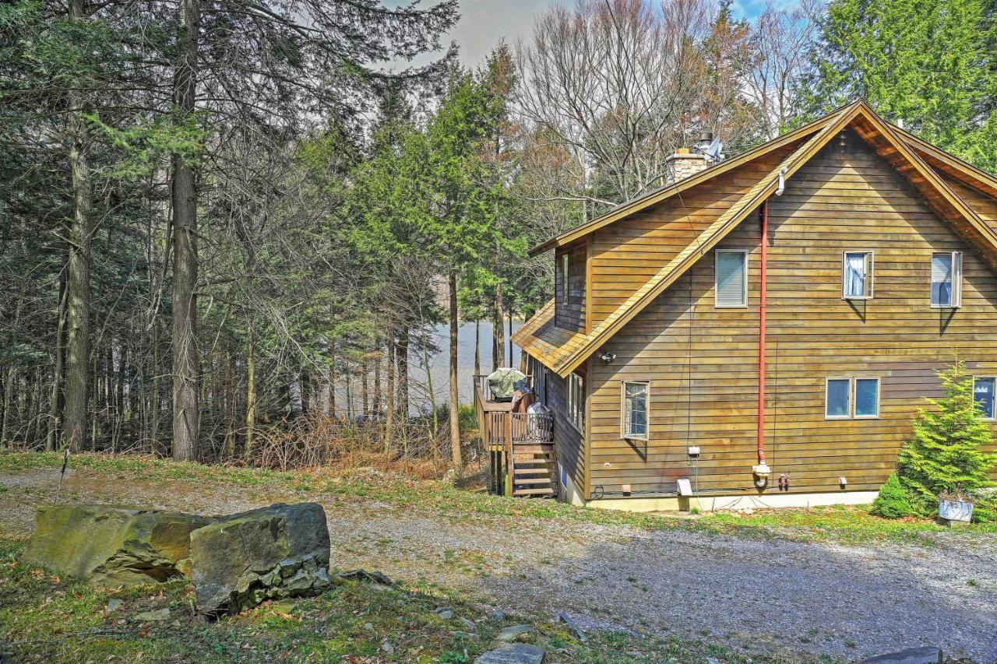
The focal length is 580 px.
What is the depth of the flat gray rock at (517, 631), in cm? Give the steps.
Endpoints: (497, 636), (532, 628)
True size ~ 31.3 cm
Apparent size = sqrt((532 - 497)**2 + (636 - 628)**2) = 36 px
Depth = focal length * true size / apparent size = 580 * 31.3 / 36 = 504.3 cm
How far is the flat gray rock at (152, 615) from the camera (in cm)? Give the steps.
Endpoints: (134, 618), (170, 611)
True size ~ 29.7 cm
Apparent size = sqrt((170 - 134)**2 + (618 - 611)**2) = 37 px
Depth = focal length * true size / apparent size = 580 * 29.7 / 37 = 465.6 cm
